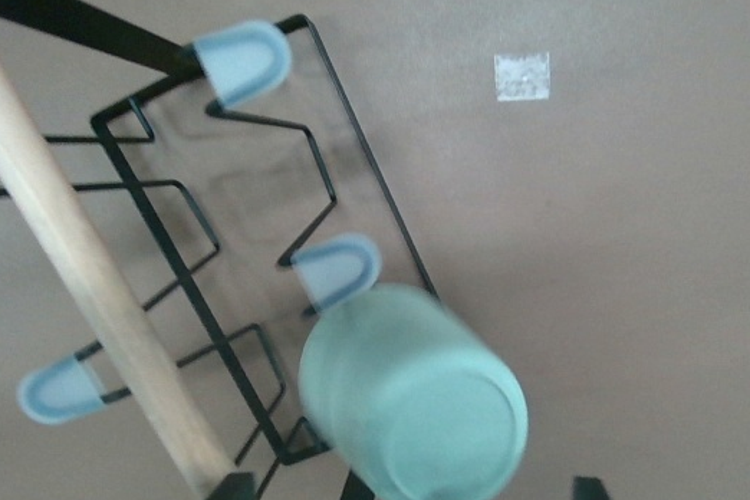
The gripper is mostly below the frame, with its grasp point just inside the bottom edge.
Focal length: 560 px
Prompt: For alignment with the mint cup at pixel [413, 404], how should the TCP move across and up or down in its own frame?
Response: Go 3mm left and 21mm up.

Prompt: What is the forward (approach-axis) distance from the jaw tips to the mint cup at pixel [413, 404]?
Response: Close to 15mm.

